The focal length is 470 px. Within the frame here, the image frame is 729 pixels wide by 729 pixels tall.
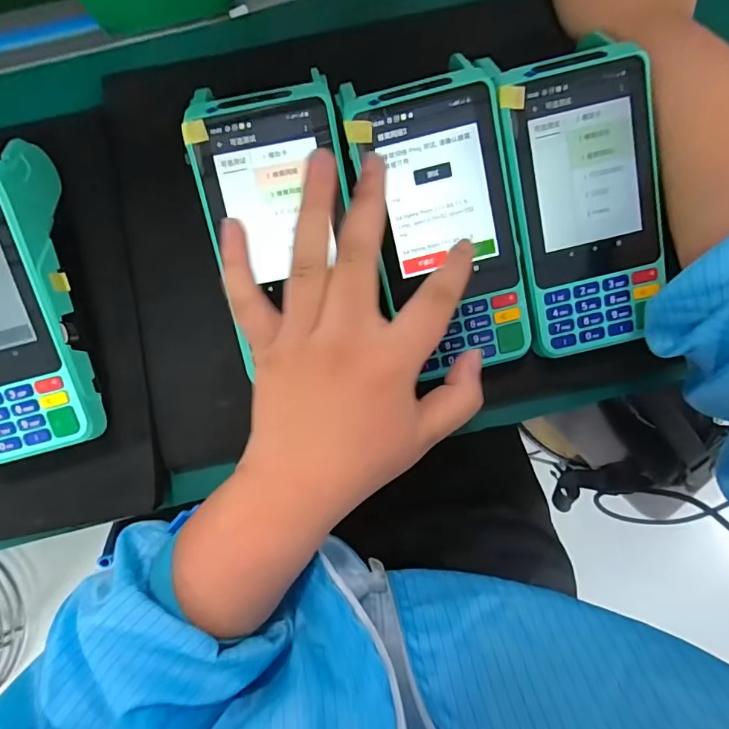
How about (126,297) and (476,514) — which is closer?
(126,297)

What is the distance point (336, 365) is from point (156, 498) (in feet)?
0.495

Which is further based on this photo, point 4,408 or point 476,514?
point 476,514

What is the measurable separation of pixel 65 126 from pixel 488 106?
0.255 m

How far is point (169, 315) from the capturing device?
29.6cm

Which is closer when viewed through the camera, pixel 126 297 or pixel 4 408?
pixel 4 408

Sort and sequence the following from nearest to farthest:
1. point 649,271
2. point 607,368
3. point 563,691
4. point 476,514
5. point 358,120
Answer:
point 563,691 → point 358,120 → point 649,271 → point 607,368 → point 476,514

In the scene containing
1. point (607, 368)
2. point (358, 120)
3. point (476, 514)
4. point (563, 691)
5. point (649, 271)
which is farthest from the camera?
point (476, 514)

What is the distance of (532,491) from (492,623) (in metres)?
0.290

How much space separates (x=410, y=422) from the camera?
210mm

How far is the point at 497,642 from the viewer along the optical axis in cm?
20.3

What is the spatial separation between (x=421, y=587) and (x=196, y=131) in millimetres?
254

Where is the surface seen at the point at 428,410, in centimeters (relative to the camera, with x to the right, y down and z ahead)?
(2.9, 2.1, 21.1)

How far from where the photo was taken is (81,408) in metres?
0.249

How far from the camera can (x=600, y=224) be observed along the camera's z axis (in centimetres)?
24.6

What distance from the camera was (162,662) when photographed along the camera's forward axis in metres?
0.212

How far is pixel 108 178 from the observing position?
28.6cm

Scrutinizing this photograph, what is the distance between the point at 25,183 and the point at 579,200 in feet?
0.957

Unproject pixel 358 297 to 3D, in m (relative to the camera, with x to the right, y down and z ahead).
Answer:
(-0.002, -0.028, 0.197)

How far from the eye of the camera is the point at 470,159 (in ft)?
0.769

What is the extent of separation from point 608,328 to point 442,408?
11.5 centimetres

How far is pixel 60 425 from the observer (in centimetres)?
25.0

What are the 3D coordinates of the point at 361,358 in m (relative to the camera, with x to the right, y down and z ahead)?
(-0.001, -0.002, 0.195)
